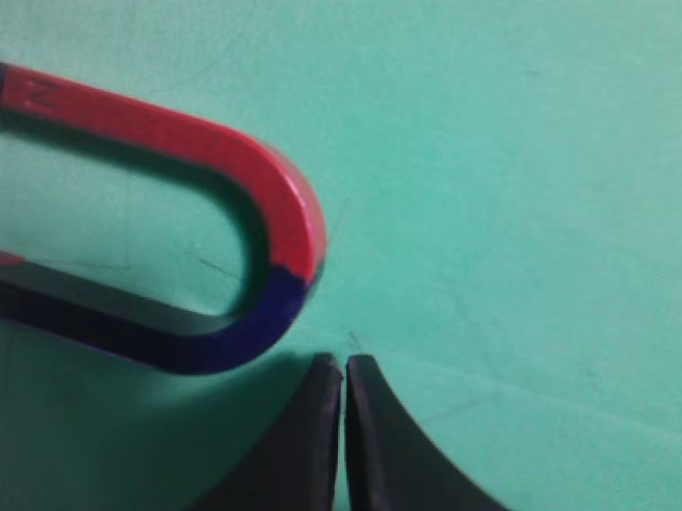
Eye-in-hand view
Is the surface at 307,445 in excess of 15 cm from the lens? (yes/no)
No
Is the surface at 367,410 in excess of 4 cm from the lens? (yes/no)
Yes
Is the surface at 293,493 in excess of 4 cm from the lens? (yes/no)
Yes
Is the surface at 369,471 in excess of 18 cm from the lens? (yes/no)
No
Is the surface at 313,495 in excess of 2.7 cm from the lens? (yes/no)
Yes
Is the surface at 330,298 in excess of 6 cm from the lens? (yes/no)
Yes
